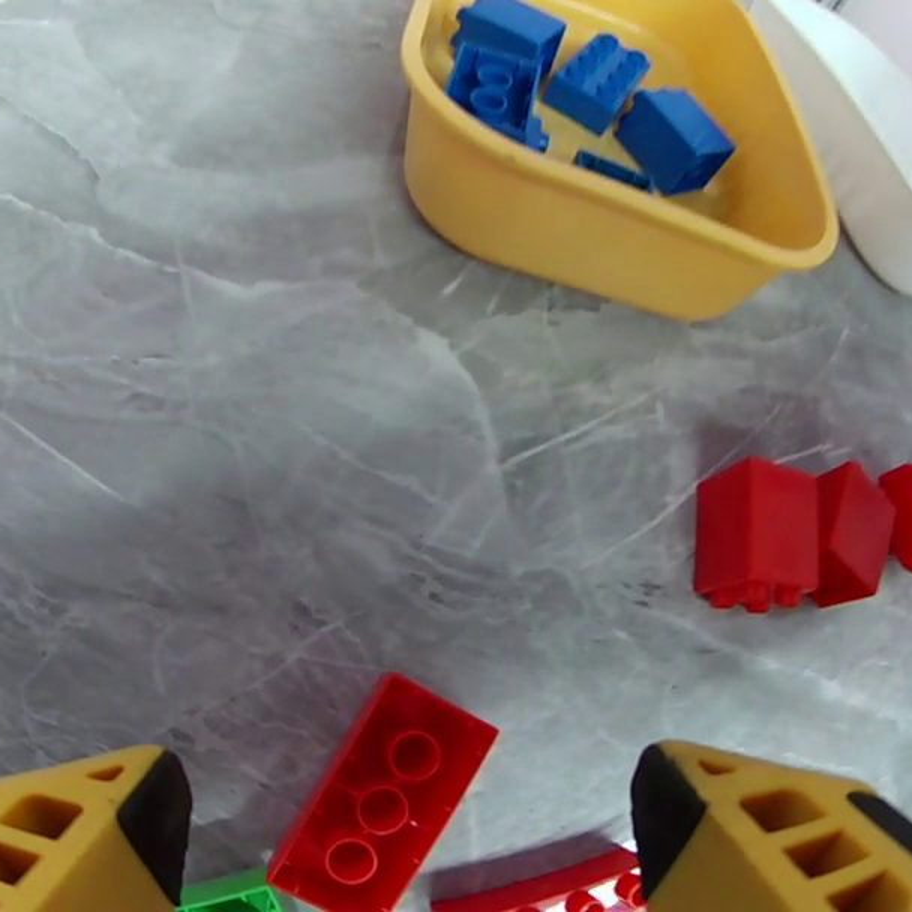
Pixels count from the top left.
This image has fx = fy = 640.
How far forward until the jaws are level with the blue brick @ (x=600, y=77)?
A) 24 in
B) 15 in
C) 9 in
C
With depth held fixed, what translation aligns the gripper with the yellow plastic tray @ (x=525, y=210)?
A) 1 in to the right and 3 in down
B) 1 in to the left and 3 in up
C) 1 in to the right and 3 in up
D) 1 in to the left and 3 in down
C
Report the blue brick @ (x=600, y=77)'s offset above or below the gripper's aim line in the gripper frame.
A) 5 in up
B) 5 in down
A
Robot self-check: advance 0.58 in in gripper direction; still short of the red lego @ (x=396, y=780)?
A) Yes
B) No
A
